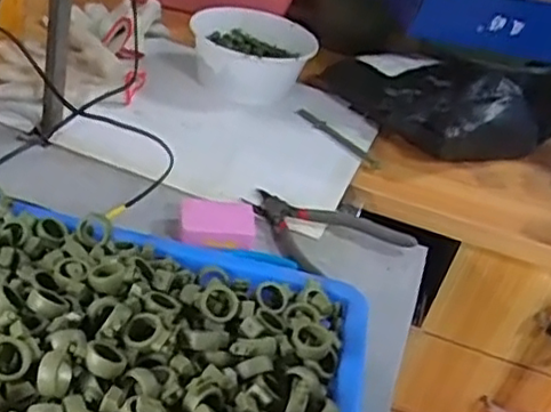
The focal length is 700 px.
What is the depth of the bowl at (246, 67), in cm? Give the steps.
Edge pixels: (195, 49), (318, 49)
True span ≈ 17.2 cm
Span in pixels = 318 - 195 = 123 px
Depth = focal length · true span / span in pixels = 700 · 17.2 / 123 = 97.9 cm
